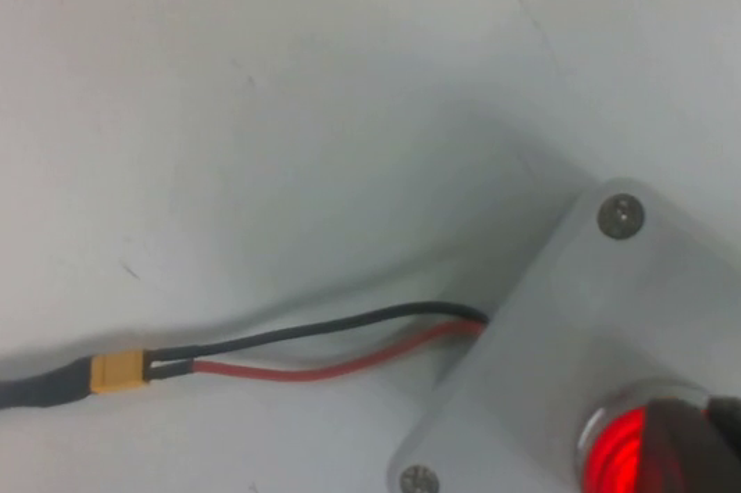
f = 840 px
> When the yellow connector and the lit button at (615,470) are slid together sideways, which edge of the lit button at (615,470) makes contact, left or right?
left
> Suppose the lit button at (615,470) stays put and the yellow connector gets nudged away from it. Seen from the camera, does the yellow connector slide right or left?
left
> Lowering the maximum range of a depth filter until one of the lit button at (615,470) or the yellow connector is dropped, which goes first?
the yellow connector
